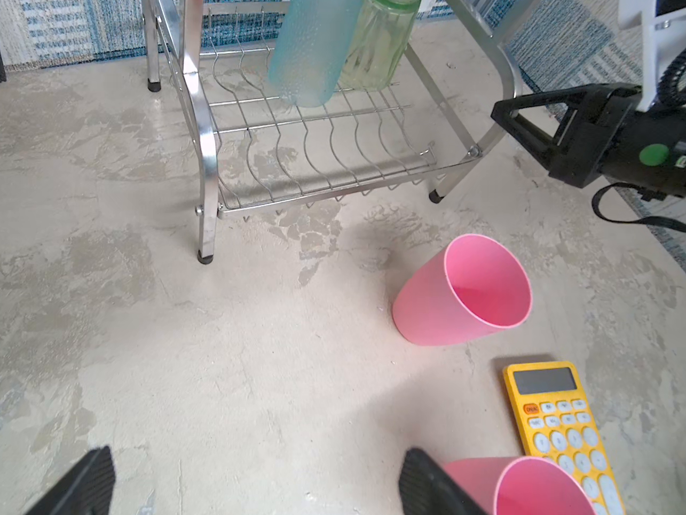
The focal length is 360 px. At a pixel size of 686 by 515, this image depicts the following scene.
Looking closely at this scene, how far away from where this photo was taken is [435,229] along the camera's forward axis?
0.484m

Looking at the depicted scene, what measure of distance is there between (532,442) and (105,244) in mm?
449

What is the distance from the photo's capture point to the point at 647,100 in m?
0.337

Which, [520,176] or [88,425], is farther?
[520,176]

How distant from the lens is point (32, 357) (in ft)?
0.802

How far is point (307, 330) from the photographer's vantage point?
0.358 meters

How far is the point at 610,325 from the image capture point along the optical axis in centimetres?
52.6

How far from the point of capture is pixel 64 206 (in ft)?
0.997

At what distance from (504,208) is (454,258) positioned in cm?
21.8

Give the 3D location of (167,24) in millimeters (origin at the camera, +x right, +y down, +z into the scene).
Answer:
(-133, -167, 252)

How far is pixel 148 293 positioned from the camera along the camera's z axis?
30.6 centimetres

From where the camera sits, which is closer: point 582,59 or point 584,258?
point 584,258

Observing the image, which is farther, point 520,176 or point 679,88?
point 520,176

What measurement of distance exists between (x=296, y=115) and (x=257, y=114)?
0.177ft

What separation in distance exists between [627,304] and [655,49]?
0.328 m

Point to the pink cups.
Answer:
(461, 292)

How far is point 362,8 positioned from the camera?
387 mm

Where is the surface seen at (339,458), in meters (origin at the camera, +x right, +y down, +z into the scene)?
(-0.006, 0.165, 0.321)
